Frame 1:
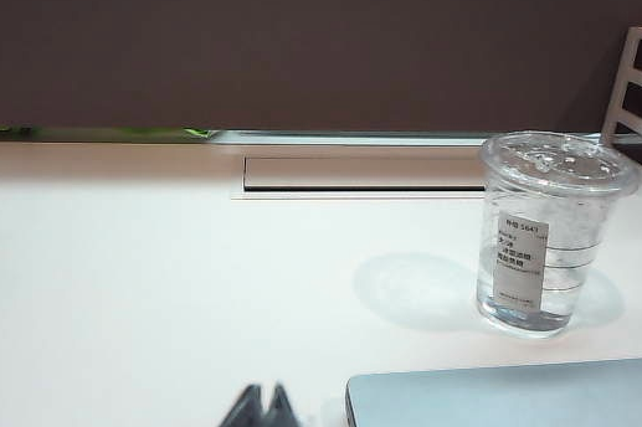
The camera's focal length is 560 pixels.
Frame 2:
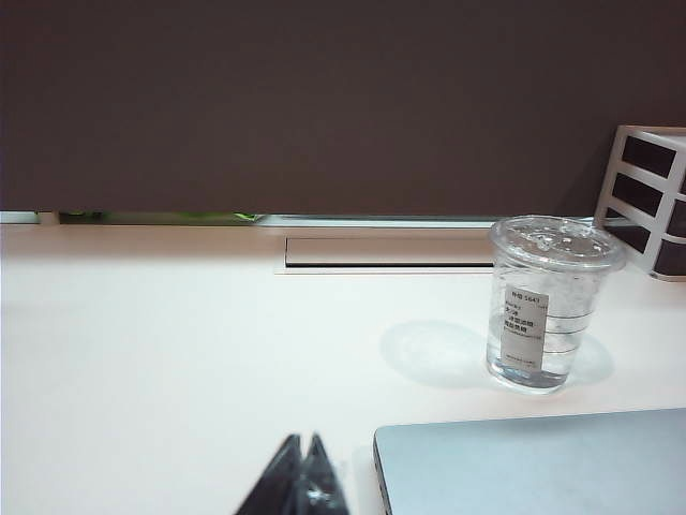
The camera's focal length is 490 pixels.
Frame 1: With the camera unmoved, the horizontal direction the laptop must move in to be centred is left.
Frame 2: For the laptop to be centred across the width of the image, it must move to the left.
